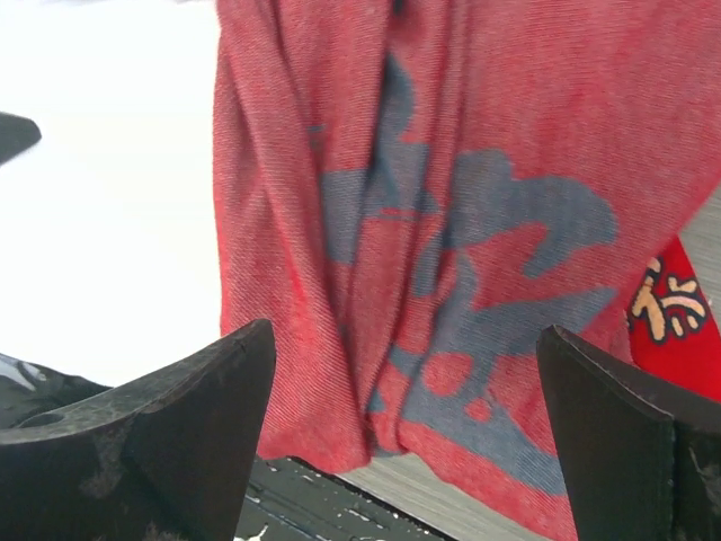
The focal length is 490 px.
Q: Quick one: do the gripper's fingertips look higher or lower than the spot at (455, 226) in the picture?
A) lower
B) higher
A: A
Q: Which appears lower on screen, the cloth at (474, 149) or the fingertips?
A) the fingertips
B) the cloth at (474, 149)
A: A
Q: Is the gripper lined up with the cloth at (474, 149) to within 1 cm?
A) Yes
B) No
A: B
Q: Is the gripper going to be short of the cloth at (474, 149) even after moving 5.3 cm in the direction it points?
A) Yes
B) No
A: A
